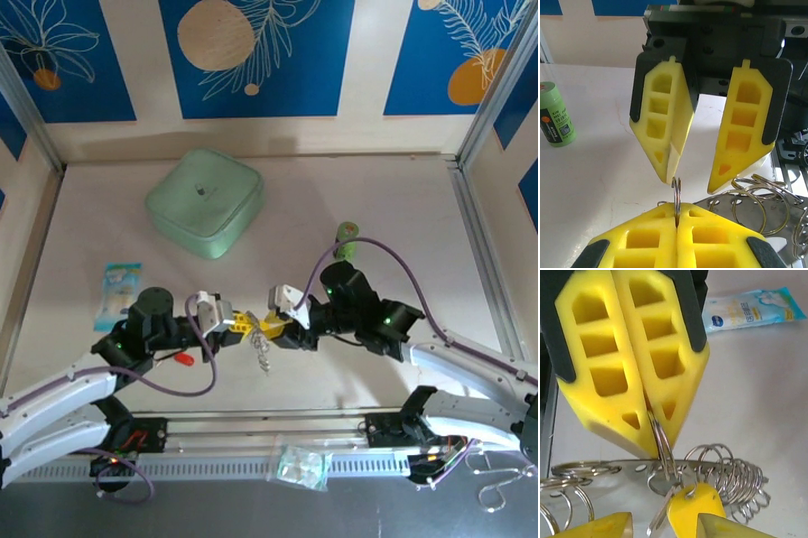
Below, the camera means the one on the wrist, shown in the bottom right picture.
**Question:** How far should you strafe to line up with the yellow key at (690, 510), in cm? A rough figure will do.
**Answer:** right by 1

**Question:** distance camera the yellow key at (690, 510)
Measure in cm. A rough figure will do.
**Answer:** 11

